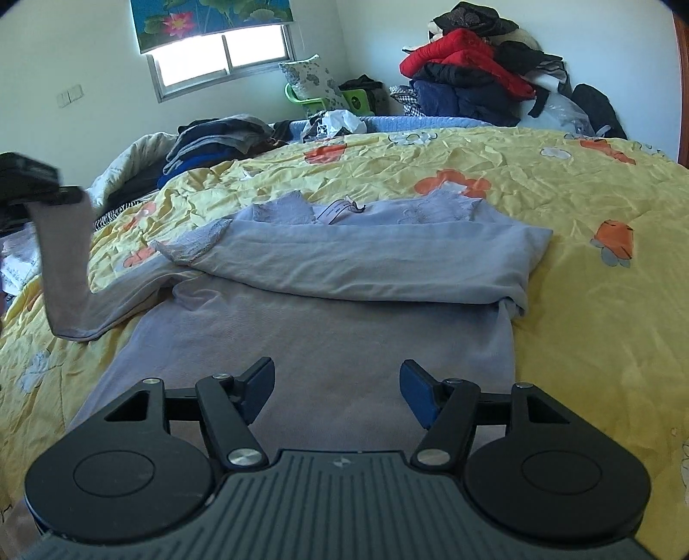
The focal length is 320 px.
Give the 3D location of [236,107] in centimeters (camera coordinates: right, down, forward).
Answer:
(-72.9, -126.6, 190.8)

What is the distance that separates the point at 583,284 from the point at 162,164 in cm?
105.0

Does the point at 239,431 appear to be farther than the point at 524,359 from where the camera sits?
No

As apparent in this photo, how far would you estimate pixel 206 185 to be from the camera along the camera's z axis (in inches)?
23.32

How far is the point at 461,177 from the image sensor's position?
0.373 m

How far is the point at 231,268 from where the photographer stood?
0.922 ft

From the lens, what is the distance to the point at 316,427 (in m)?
0.152

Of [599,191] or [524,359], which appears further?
[599,191]

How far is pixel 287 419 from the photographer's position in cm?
15.8

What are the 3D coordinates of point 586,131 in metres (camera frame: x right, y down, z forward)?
(1.188, -0.753, 1.057)

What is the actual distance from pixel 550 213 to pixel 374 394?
26.6 centimetres

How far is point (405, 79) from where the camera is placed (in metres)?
2.053

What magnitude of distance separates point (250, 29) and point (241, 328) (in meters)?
2.508

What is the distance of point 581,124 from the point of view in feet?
3.449

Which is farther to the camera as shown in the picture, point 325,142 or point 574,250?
point 325,142

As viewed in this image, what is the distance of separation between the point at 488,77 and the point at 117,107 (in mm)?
2071

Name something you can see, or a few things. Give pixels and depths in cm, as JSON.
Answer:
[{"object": "red jacket", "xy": [465, 60], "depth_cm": 108.9}, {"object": "white label", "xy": [340, 209], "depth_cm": 34.2}]

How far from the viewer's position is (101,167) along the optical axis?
146.0 cm
